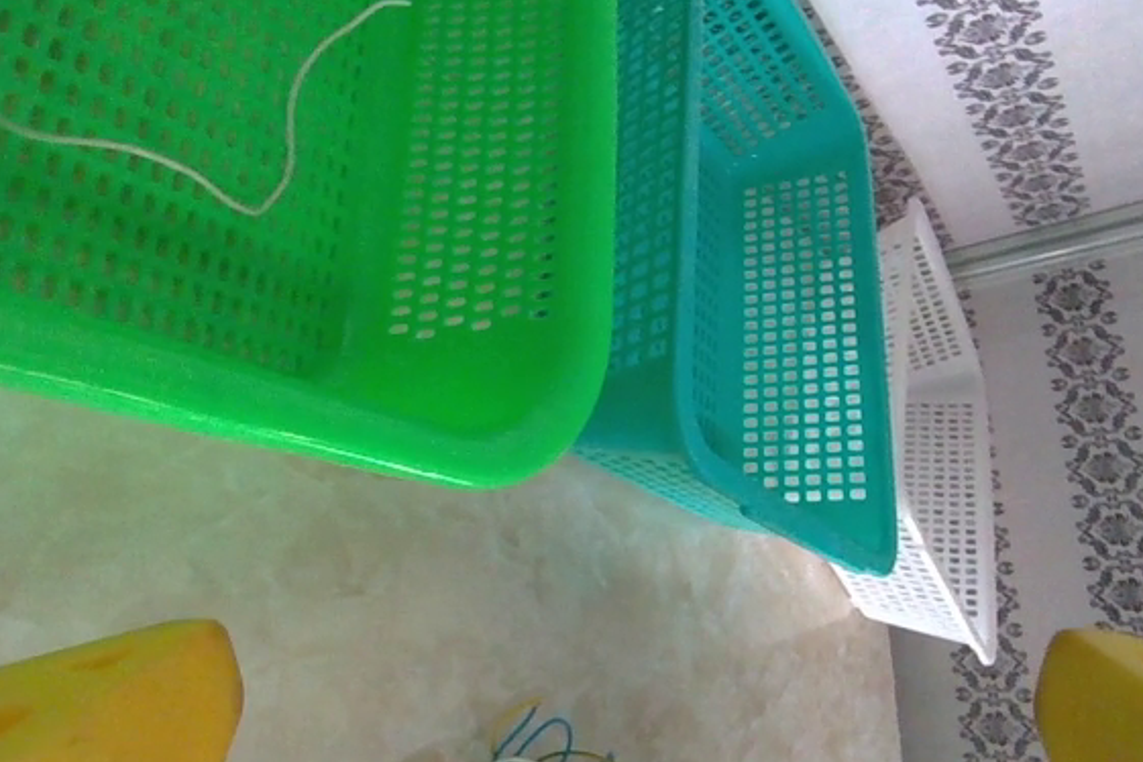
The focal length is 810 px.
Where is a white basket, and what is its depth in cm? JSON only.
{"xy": [940, 589], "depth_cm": 58.9}
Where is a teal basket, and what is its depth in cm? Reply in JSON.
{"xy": [740, 408], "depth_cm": 54.9}
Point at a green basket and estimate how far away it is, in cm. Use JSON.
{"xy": [406, 320], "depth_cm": 29.7}
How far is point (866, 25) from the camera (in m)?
0.572
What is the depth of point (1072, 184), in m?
0.761
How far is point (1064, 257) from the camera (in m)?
0.829
